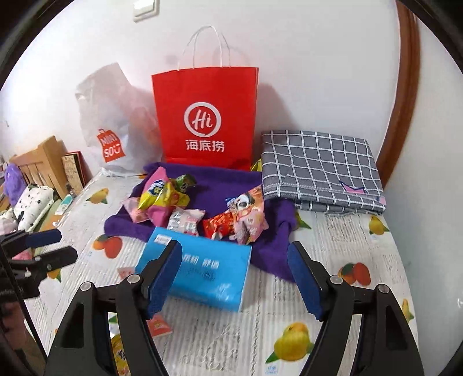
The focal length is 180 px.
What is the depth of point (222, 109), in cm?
33.8
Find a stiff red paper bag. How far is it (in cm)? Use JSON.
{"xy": [205, 107], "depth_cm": 33.7}
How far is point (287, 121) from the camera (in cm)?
46.2
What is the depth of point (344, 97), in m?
0.38
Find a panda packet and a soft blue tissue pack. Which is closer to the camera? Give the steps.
Panda packet: at (246, 208), depth ≈ 28.7 cm
Soft blue tissue pack: at (213, 272), depth ≈ 21.2 cm
Compare the depths: 21.2 < 28.7
Closer: soft blue tissue pack
